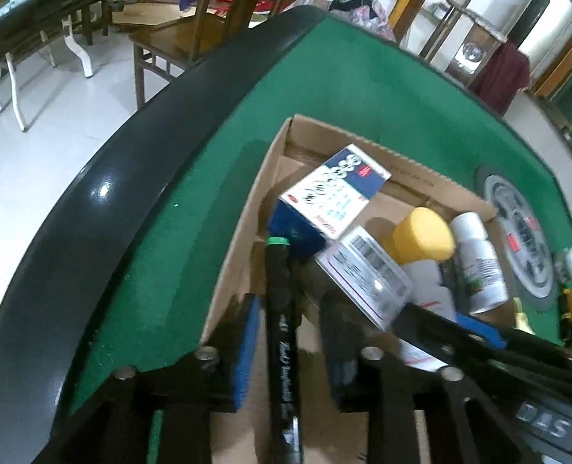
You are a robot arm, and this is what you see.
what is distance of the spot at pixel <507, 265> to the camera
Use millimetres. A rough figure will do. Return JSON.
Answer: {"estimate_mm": 162}
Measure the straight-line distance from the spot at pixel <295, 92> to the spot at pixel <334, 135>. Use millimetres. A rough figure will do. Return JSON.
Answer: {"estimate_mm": 103}
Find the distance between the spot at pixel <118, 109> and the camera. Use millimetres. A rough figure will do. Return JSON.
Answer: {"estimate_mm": 1065}
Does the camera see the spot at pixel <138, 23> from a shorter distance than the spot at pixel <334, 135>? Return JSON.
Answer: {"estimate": false}
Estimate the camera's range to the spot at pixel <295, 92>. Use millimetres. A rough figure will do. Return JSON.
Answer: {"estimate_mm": 235}
